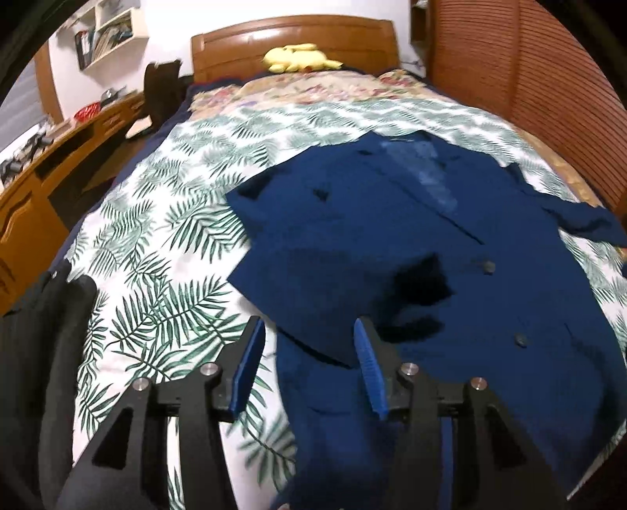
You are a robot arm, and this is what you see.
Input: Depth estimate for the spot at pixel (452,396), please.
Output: 6.3 centimetres
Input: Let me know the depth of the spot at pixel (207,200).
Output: 34.4 centimetres
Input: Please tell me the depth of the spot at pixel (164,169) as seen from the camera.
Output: 45.8 centimetres
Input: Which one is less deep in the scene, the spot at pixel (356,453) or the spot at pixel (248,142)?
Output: the spot at pixel (356,453)
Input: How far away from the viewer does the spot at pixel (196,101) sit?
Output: 100.9 centimetres
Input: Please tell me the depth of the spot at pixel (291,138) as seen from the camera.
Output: 49.1 centimetres
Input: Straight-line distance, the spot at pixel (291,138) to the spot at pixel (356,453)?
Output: 55.2 centimetres
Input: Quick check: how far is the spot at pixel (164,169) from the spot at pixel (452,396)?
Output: 61.5 centimetres
